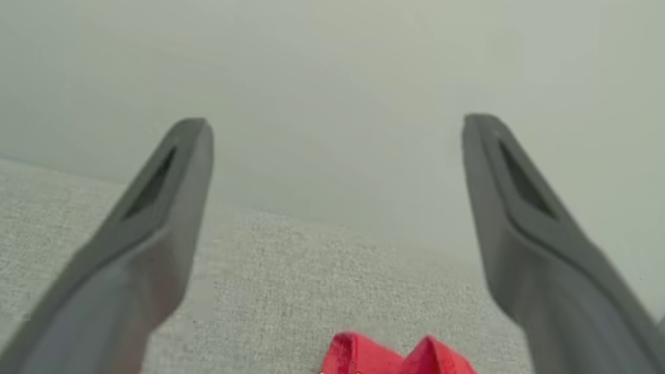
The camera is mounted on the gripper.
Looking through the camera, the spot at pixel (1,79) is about 62.8 cm away.
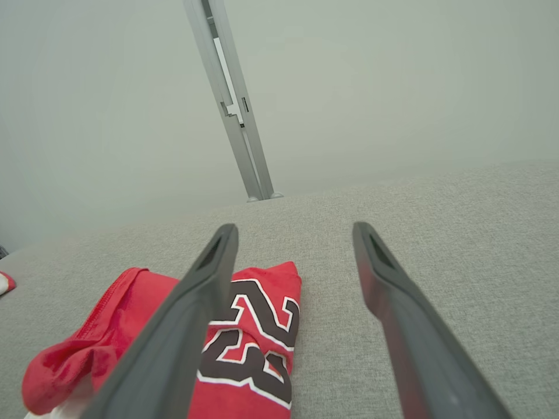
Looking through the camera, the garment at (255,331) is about 20.0 cm away.
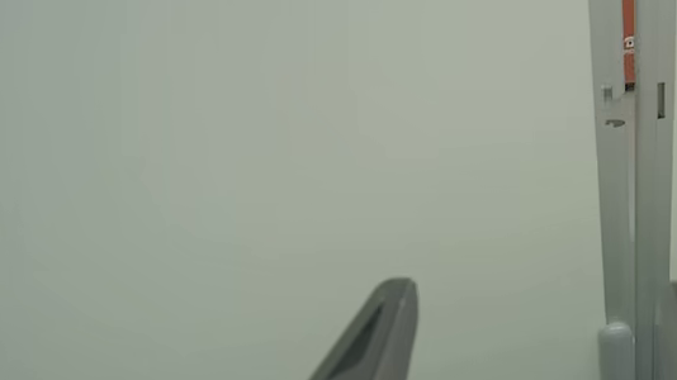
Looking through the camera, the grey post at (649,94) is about 54.7 cm away.
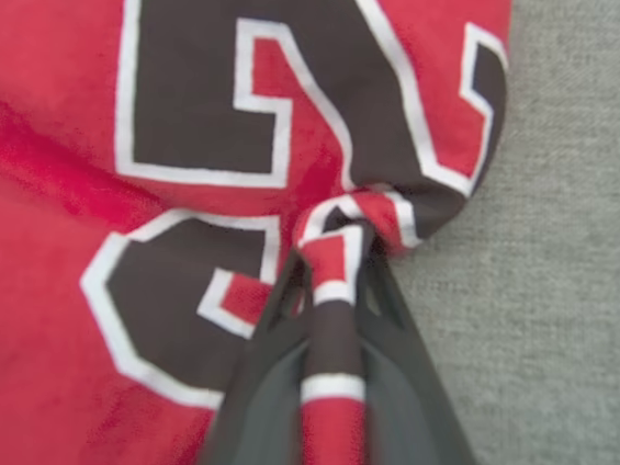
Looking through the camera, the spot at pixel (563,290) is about 9.1 cm away.
